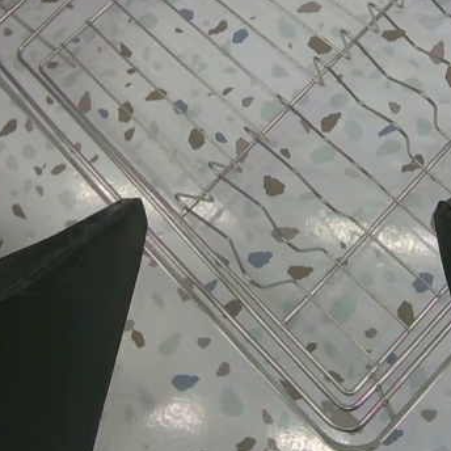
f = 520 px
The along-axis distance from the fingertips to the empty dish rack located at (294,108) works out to 22 centimeters.
